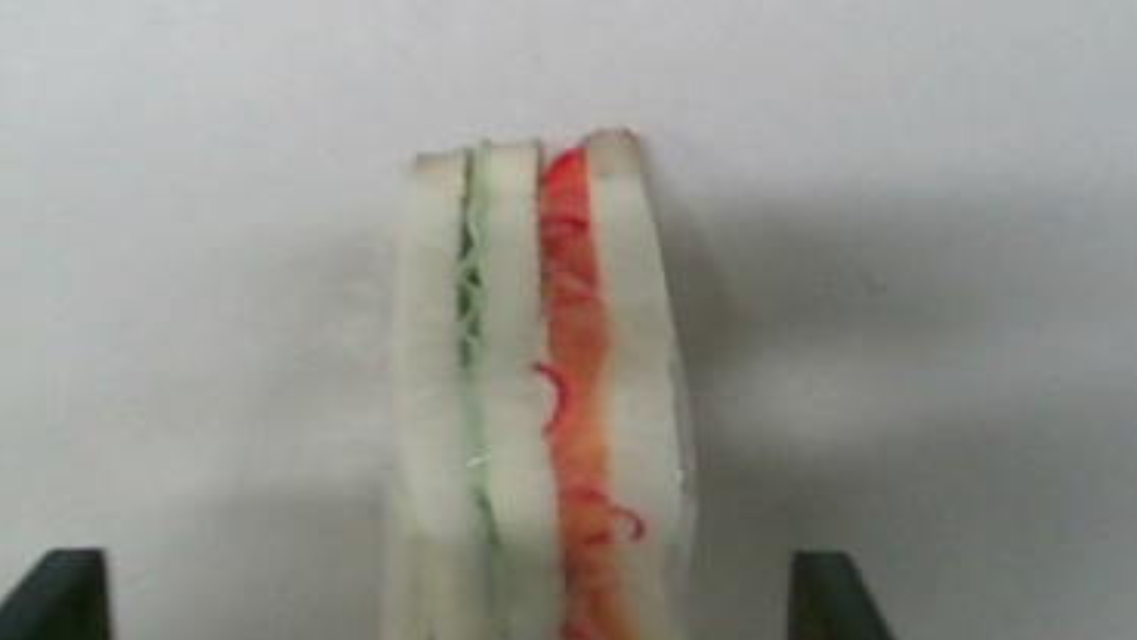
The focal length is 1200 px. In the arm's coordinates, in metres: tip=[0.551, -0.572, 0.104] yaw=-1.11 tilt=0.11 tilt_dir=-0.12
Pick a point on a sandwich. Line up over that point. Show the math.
Sandwich: at (542, 514)
Going straight down, the gripper lands at: (460, 548)
Offset right in the picture: about 0.013 m
Offset up in the picture: about 0.005 m
Picture right, in the arm's axes = (cos(yaw), sin(yaw)) = (cos(-1.11), sin(-1.11)) = (0.445, -0.896)
Picture up, in the arm's axes = (-sin(yaw), cos(yaw)) = (0.896, 0.445)
Move = offset right * picture right + offset up * picture up = 0.013 * (0.445, -0.896) + 0.005 * (0.896, 0.445) = (0.010, -0.009) m
Target = tip + move = (0.551, -0.572) + (0.010, -0.009) = (0.561, -0.581) m
Length of the move = sqrt(0.010^2 + (-0.009)^2) = 0.013 m
Lined up to begin with (within 0.02 m)? 0.013 < 0.02, so yes
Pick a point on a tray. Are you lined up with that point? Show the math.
Tray: at (16, 205)
Going straight down, the gripper lands at: (460, 548)
Offset right in the picture: about -0.091 m
Offset up in the picture: about 0.044 m
Picture right, in the arm's axes = (cos(yaw), sin(yaw)) = (cos(-1.11), sin(-1.11)) = (0.445, -0.896)
Picture up, in the arm's axes = (-sin(yaw), cos(yaw)) = (0.896, 0.445)
Move = offset right * picture right + offset up * picture up = -0.091 * (0.445, -0.896) + 0.044 * (0.896, 0.445) = (-0.001, 0.101) m
Target = tip + move = (0.551, -0.572) + (-0.001, 0.101) = (0.550, -0.471) m
Length of the move = sqrt((-0.001)^2 + 0.101^2) = 0.101 m
Lined up (within 0.02 m)? 0.101 >= 0.02, so no
